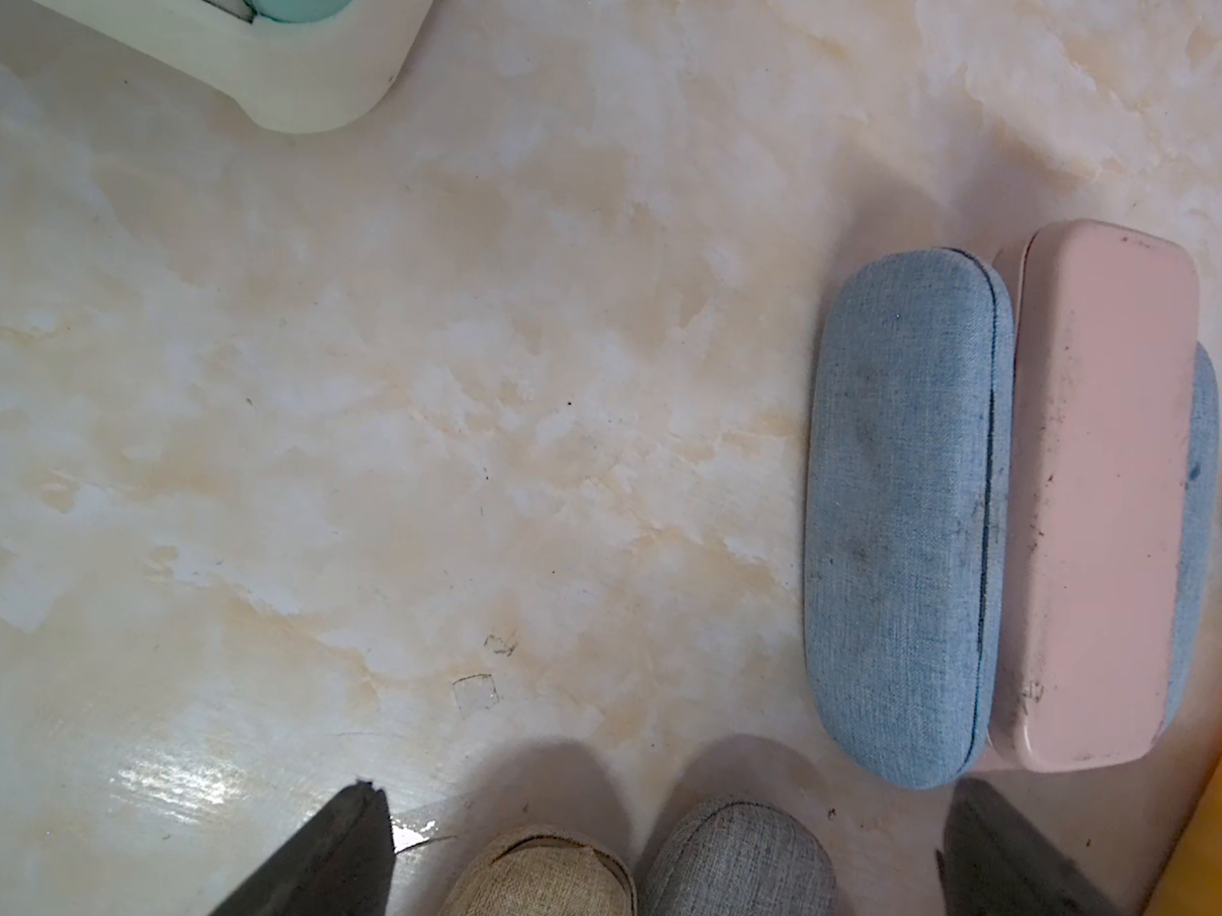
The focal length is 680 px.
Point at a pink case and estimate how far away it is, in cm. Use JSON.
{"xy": [1105, 283], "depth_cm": 20.6}
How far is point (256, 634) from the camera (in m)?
0.187
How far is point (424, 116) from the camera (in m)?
0.196
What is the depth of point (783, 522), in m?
0.241
